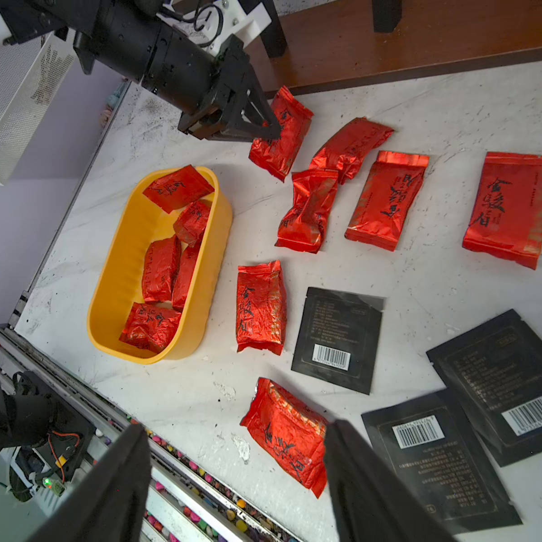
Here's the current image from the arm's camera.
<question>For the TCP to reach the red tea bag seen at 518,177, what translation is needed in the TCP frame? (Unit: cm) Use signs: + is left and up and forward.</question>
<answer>(-26.1, +3.0, +22.4)</answer>
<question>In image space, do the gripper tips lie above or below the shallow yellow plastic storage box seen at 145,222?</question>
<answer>below</answer>
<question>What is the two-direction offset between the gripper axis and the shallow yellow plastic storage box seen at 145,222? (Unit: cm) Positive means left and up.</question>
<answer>(+14.3, -7.0)</answer>
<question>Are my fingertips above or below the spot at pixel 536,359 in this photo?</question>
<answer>below</answer>
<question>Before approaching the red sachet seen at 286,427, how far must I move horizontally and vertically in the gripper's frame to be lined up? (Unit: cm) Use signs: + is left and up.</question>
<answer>(-4.8, -16.8)</answer>
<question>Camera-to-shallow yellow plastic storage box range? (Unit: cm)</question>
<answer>47.8</answer>
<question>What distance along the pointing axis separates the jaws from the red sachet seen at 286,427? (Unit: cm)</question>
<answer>13.0</answer>
